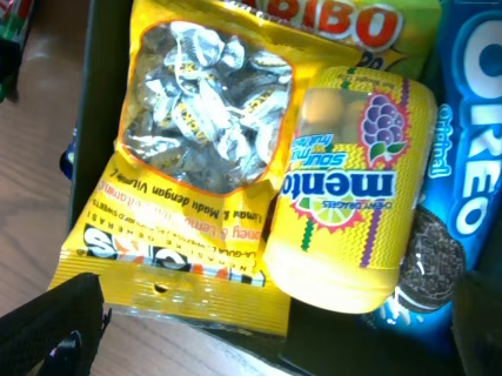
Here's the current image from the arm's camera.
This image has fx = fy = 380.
Panning which way, left or right, would carry the yellow bag at (x=166, y=234) out of view before it ever reaches the centre? Answer: Right
To get the yellow bag at (x=166, y=234) out of the picture by the longest sideways route, do I slide it left or right? Answer: Right
